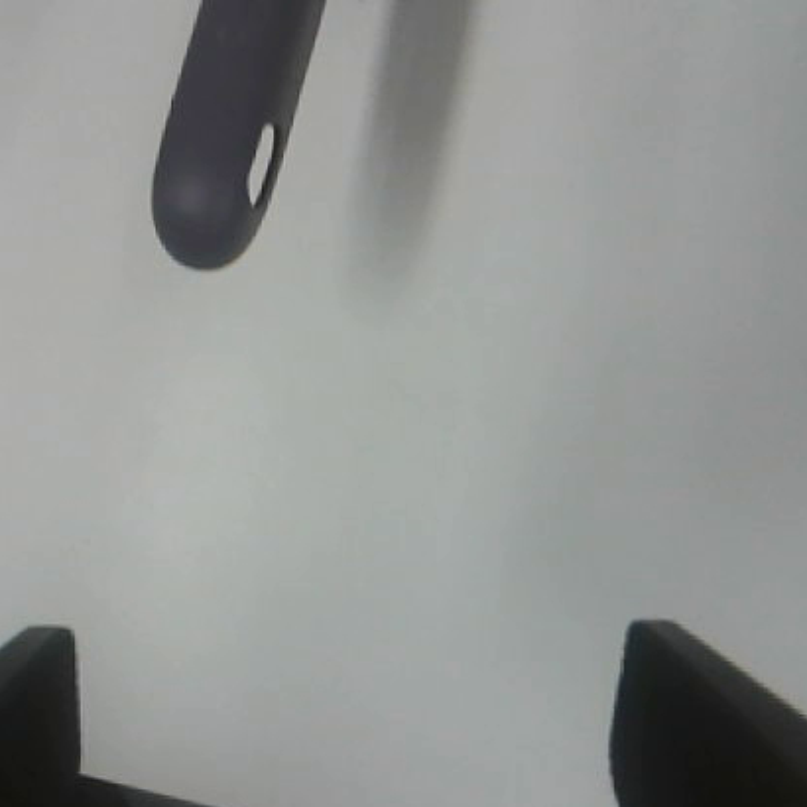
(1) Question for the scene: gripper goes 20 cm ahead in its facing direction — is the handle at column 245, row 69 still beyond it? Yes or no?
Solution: No
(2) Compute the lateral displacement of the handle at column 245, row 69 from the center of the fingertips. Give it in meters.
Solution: Approximately 0.021 m to the left.
